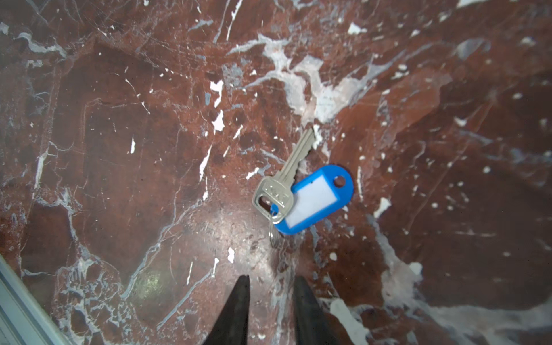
hand lined up w/ the silver key at (273, 193) to within 2 inches?
a. Yes
b. No
Answer:
a.
Before grasping, in my camera's picture, do I need to go up or down to point straight at the blue key tag?
a. up
b. down
Answer:
a.
Sideways move to line up with the blue key tag, please.
a. right: 1.2 inches
b. left: 1.2 inches
Answer:
a.
